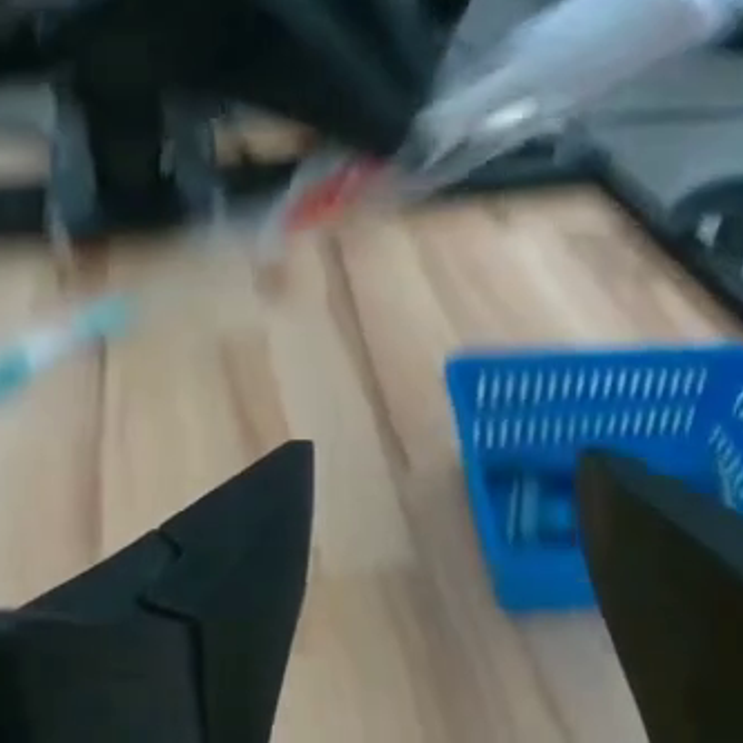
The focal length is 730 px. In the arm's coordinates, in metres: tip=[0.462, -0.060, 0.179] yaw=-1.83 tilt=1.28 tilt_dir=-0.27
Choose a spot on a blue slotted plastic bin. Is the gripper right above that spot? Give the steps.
Blue slotted plastic bin: pixel (681, 407)
Spot straight below the gripper: below the image
Error right in the image ≈ 0.141 m
Error up in the image ≈ 0.196 m
Image right, in the arm's axes = (cos(yaw), sin(yaw)) = (cos(-1.83), sin(-1.83)) = (-0.256, -0.967)
Image up, in the arm's axes = (-sin(yaw), cos(yaw)) = (0.967, -0.256)
Move = error right · image right + error up · image up = 0.141 · (-0.256, -0.967) + 0.196 · (0.967, -0.256) = (0.153, -0.187) m
New position = tip + move = (0.462, -0.060) + (0.153, -0.187) = (0.615, -0.247) m
Length of the move = √(0.153² + (-0.187)²) = 0.242 m
Lined up (within 0.02 m)? 0.242 ≥ 0.02, so no
